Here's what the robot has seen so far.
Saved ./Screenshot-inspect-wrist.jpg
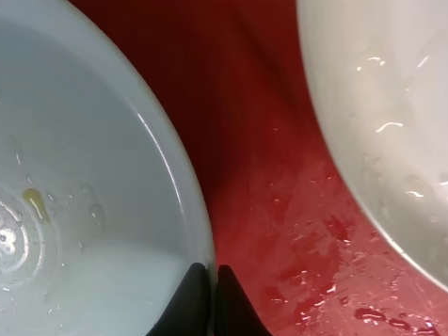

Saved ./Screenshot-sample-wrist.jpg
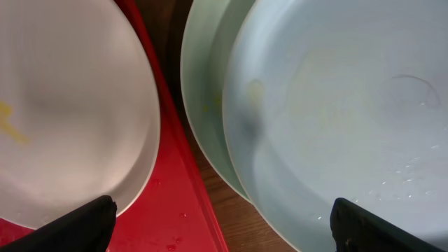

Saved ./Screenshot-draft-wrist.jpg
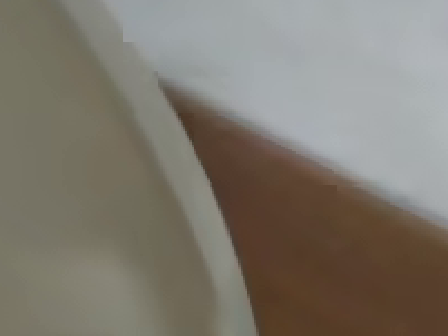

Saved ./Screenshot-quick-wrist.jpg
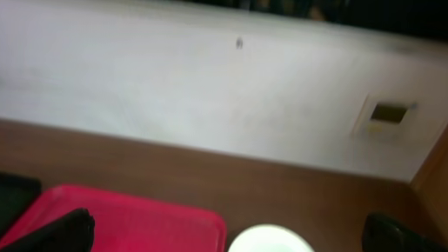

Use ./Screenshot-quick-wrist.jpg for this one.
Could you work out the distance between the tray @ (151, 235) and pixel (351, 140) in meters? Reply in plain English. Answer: Close to 0.578m.
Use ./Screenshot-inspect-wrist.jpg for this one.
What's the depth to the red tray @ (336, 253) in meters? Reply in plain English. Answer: 0.104m from the camera.
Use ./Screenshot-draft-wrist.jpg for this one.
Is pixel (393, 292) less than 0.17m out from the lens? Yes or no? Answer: No.
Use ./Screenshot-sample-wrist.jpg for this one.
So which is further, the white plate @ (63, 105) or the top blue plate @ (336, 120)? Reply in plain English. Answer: The white plate is further away.
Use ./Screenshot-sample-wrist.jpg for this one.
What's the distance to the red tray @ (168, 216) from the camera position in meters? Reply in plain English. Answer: Roughly 0.174m.
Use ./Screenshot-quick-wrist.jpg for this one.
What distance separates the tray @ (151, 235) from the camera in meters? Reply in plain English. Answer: Roughly 0.594m.
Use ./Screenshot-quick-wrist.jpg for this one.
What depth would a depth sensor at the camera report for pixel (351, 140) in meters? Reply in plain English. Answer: Close to 0.793m.
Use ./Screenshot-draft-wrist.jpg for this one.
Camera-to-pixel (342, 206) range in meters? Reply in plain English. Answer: It's 0.443m away.
